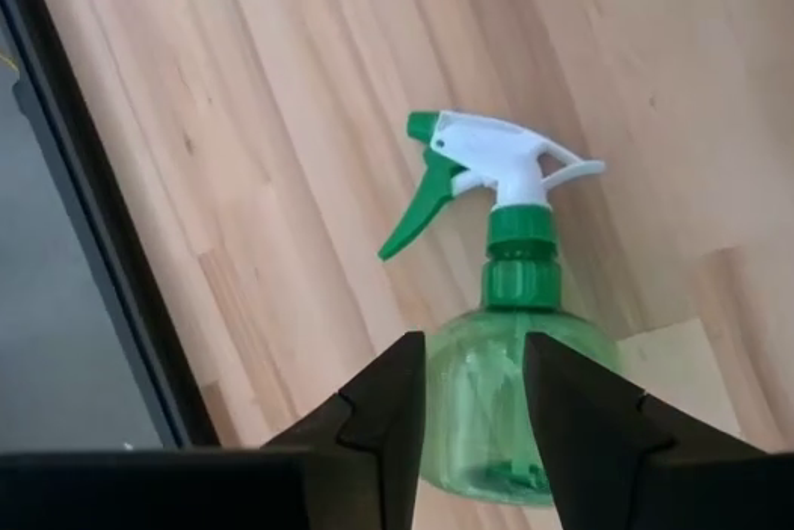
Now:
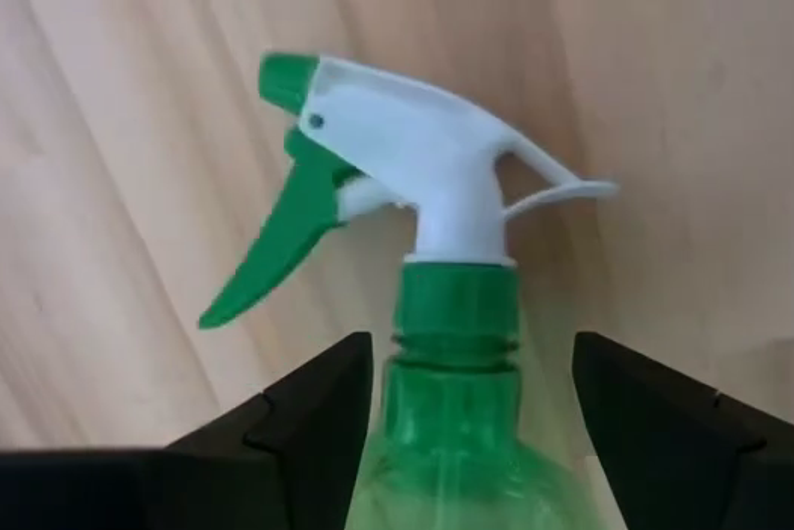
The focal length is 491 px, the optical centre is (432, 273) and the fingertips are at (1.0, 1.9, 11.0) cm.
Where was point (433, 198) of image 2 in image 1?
[506, 176]
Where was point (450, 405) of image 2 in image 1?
[522, 275]
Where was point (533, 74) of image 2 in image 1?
[555, 109]
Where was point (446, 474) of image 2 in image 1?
[522, 311]
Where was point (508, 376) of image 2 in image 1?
[554, 266]
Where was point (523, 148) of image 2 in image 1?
[552, 148]
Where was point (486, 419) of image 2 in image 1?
[543, 283]
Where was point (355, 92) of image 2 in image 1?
[460, 127]
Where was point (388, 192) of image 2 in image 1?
[481, 176]
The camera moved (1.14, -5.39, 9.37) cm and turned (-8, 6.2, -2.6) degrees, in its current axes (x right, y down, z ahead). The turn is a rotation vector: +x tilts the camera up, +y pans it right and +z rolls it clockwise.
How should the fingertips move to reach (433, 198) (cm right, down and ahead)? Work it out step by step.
Match in image 1: (506, 176)
Lens distortion: small
Corrected for the turn = (506, 176) rotated by (8, -6.2, 2.6) degrees = (460, 106)
Shift in y = 106 − 198 = -92 px
Pixels from centre = 106 − 273 = -167 px
Depth = (focal length × move down − pixels from centre × move ahead) / shift = (491 × (-5.39) − (-167) × 9.37) / (-92) = (-2646.49 − (-1564.79)) / (-92) = -1081.7 / (-92) = 11.8 cm
Right of the camera = (x − centre x) × depth / focal length = (433 − 432) × 11.8 / 491 = 0.0 cm
Down from the camera = (y − centre y) × depth / focal length = (198 − 273) × 11.8 / 491 = -1.8 cm
Offset = (right, down, depth) − fingertips = (0.0, -1.8, 11.8) − (1.0, 1.9, 11.0) = (-1.0, -3.7, 0.8) cm
Between the fingers? no
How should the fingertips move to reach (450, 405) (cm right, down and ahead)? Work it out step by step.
Match in image 1: (522, 275)
Lens distortion: small
Corrected for the turn = (522, 275) rotated by (8, -6.2, 2.6) degrees = (470, 209)
Shift in y = 209 − 405 = -196 px
Pixels from centre = 209 − 273 = -64 px
Depth = (focal length × move down − pixels from centre × move ahead) / shift = (491 × (-5.39) − (-64) × 9.37) / (-196) = (-2646.49 − (-599.68)) / (-196) = -2046.81 / (-196) = 10.4 cm
Right of the camera = (x − centre x) × depth / focal length = (450 − 432) × 10.4 / 491 = 0.4 cm
Down from the camera = (y − centre y) × depth / focal length = (405 − 273) × 10.4 / 491 = 2.8 cm
Offset = (right, down, depth) − fingertips = (0.4, 2.8, 10.4) − (1.0, 1.9, 11.0) = (-0.6, 0.9, -0.6) cm
Between the fingers? yes
